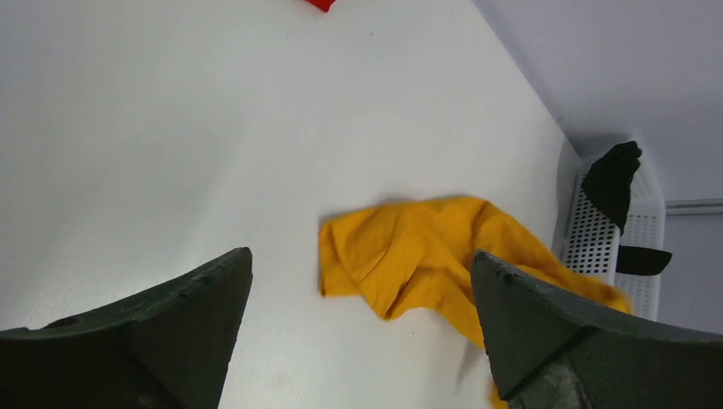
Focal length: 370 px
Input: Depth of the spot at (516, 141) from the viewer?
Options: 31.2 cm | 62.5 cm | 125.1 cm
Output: 62.5 cm
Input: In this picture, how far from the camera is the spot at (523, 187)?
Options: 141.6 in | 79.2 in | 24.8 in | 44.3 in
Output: 24.8 in
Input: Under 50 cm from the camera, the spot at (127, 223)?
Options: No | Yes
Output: Yes
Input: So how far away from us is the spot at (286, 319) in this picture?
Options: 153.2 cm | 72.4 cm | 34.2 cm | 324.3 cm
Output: 34.2 cm
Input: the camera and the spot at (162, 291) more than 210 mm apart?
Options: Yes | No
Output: No
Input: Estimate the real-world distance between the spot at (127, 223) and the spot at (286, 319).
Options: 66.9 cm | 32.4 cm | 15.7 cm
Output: 15.7 cm
